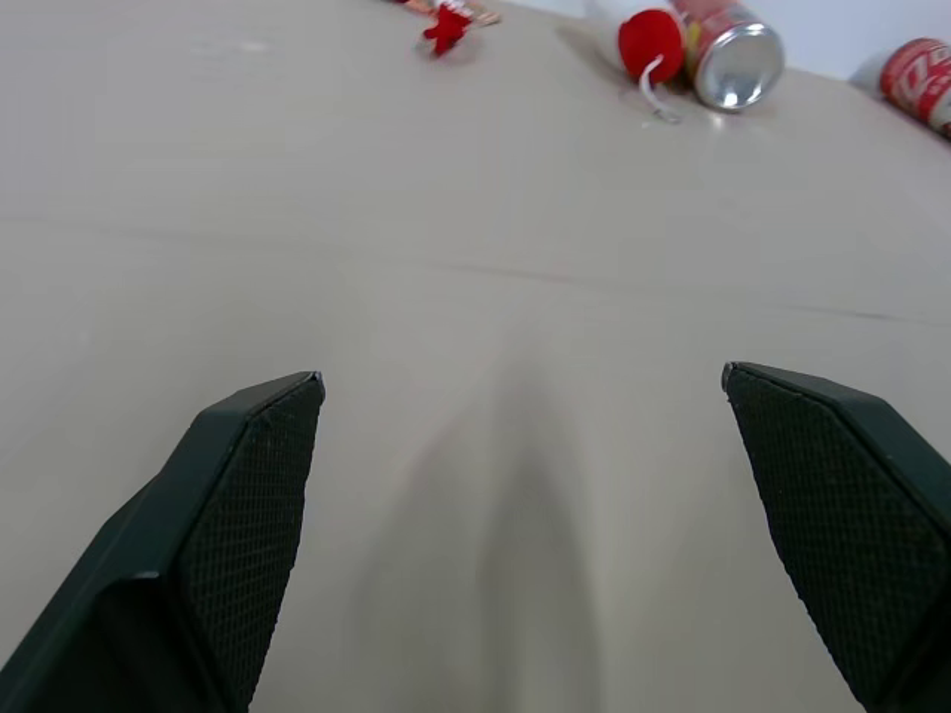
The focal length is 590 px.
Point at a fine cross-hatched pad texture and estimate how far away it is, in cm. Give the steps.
Pixel: (251, 507)
Opposite edges: (208, 653), (284, 396)
Size in pixels = sqrt((284 - 208)^2 + (653 - 396)^2) = 268 px
Actual size ≈ 3.4 cm
Distance from the camera = focal length * actual size / size in pixels = 590 * 3.4 / 268 = 7.5 cm
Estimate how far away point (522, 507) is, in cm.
14.3
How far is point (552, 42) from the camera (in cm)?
43.9
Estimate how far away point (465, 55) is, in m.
0.403
